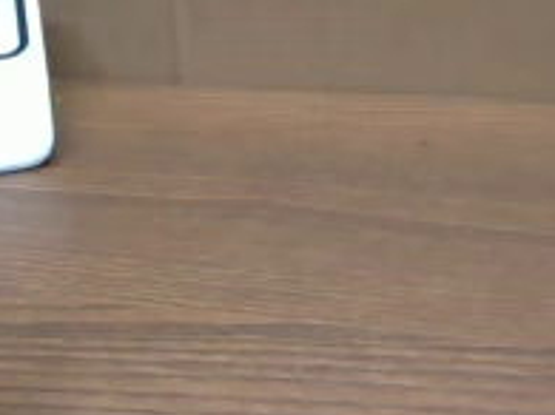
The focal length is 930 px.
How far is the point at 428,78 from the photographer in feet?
2.021

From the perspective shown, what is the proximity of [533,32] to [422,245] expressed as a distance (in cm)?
19.4

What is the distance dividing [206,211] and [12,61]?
144 millimetres

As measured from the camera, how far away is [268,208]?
0.501 meters

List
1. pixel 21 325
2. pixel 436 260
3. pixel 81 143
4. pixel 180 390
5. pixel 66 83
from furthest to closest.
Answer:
1. pixel 66 83
2. pixel 81 143
3. pixel 436 260
4. pixel 21 325
5. pixel 180 390

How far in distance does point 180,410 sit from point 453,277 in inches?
5.94

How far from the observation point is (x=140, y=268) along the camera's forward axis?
1.487 feet

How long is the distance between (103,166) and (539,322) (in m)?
0.259

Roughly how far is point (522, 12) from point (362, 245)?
210 millimetres

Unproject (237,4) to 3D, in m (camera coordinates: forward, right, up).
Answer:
(0.611, -0.027, 0.137)

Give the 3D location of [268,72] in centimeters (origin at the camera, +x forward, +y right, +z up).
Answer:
(63.3, -0.7, 9.4)

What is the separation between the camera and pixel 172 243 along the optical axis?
0.473 metres

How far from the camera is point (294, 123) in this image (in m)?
0.591

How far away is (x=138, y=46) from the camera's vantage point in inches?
25.23

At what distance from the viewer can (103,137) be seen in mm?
577

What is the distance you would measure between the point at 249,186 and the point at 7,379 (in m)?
0.189

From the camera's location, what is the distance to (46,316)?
41.9 centimetres

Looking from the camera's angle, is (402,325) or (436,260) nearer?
(402,325)

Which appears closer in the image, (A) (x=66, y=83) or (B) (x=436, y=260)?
(B) (x=436, y=260)

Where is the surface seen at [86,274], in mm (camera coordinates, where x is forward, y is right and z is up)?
(448, -93, -32)

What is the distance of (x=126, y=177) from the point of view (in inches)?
20.98

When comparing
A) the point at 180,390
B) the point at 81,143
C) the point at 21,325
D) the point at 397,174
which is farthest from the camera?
the point at 81,143
